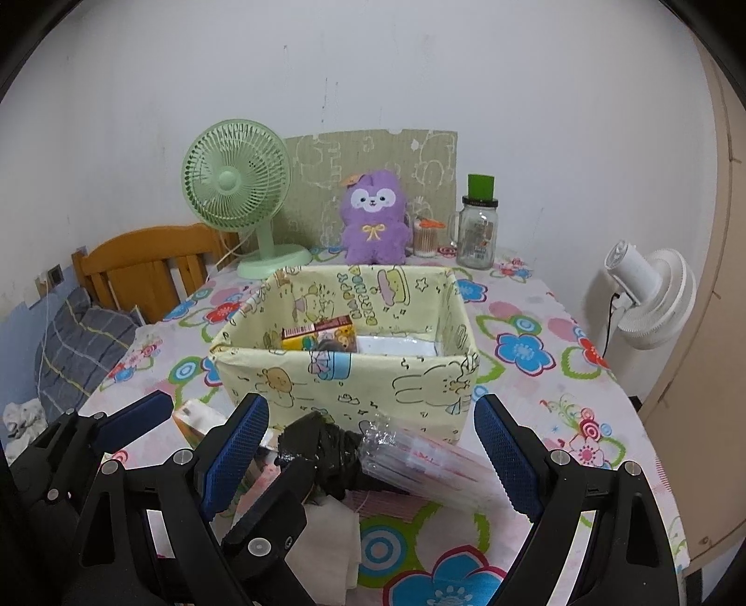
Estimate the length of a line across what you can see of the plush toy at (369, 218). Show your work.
True size: about 12.5 cm
Opposite edges: (342, 220), (404, 216)
Apparent size = sqrt((404 - 342)^2 + (220 - 216)^2) = 62 px
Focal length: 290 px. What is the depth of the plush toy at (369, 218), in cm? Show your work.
Distance = focal length * true size / apparent size = 290 * 12.5 / 62 = 58.5 cm
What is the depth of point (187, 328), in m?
0.40
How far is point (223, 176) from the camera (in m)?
0.40
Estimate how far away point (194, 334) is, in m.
0.39
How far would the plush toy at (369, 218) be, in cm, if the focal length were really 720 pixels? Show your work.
Distance = focal length * true size / apparent size = 720 * 12.5 / 62 = 145.2 cm
